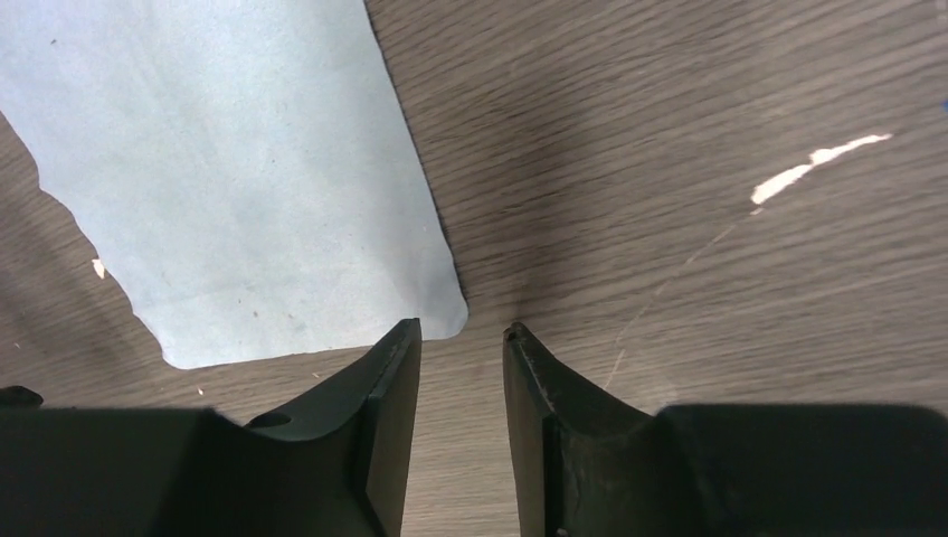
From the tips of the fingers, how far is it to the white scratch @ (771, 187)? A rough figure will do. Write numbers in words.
Nine centimetres
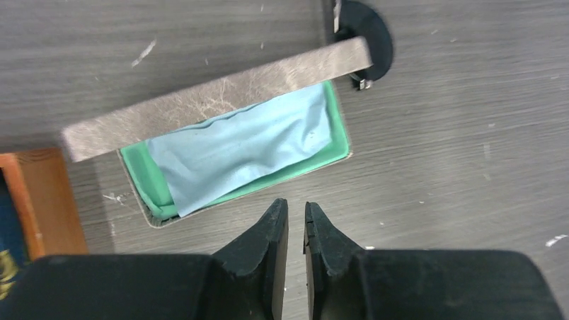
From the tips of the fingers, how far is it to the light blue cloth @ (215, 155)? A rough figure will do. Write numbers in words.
Ten centimetres
